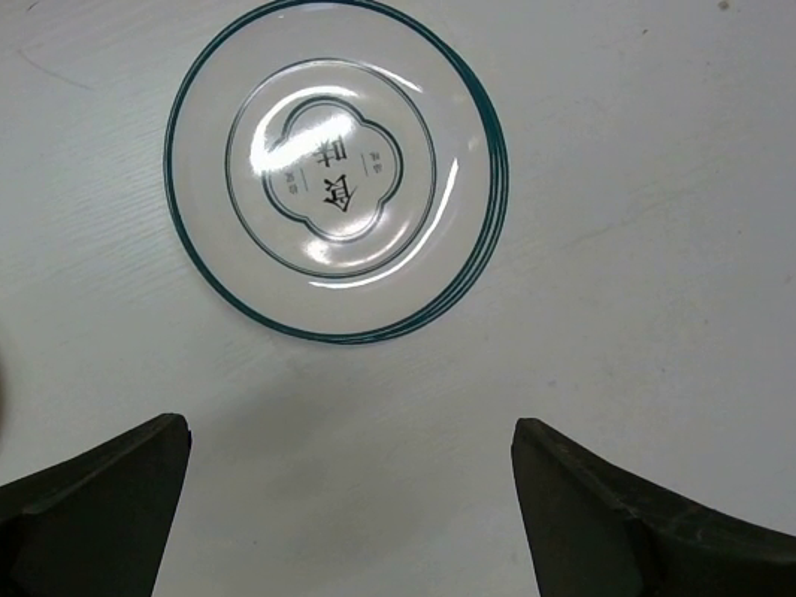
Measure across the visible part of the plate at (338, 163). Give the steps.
Physical size ≈ 19.8 cm
Opposite edges: (165, 171), (507, 171)
Size in pixels = 507 - 165 = 342 px
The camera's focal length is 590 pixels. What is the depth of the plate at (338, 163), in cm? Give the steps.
Depth = focal length × physical size / size in pixels = 590 × 19.8 / 342 = 34.2 cm
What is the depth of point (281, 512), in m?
0.365
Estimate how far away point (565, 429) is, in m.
0.387
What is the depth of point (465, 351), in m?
0.367
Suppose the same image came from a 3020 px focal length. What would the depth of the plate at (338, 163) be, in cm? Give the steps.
Depth = focal length × physical size / size in pixels = 3020 × 19.8 / 342 = 174.8 cm
